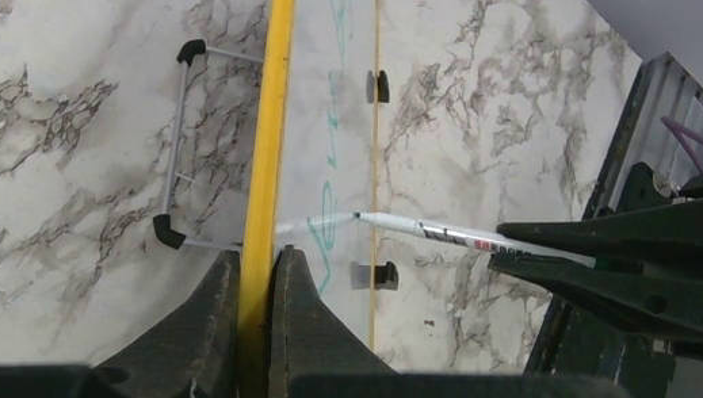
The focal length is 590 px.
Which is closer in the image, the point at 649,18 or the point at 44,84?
the point at 44,84

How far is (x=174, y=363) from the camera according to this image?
76mm

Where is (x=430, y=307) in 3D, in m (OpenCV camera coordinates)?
(0.059, 0.083, 0.458)

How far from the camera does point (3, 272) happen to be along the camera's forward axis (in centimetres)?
30.4

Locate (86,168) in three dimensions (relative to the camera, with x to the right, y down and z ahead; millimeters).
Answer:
(-165, -19, 348)

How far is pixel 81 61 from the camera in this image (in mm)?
369

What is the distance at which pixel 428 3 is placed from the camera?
1.938 feet

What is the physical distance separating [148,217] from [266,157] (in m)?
0.262

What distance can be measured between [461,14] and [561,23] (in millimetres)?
164

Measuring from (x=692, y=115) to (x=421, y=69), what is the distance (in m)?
0.438

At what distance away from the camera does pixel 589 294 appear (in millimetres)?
293

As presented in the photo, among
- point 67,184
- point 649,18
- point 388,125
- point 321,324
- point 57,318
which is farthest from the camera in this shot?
point 649,18

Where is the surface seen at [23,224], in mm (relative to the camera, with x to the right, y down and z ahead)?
(-188, 14, 317)

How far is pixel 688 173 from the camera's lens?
2.392 feet

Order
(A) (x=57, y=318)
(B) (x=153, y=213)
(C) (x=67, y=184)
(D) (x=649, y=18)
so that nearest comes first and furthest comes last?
(A) (x=57, y=318), (C) (x=67, y=184), (B) (x=153, y=213), (D) (x=649, y=18)

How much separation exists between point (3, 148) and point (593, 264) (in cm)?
33.2

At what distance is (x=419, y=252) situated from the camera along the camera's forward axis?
0.472m

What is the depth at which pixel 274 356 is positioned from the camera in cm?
8.4

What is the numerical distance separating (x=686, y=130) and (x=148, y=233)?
2.198 ft

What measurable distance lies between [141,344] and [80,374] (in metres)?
0.052

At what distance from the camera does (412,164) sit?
0.500m

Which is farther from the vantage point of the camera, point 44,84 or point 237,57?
point 237,57
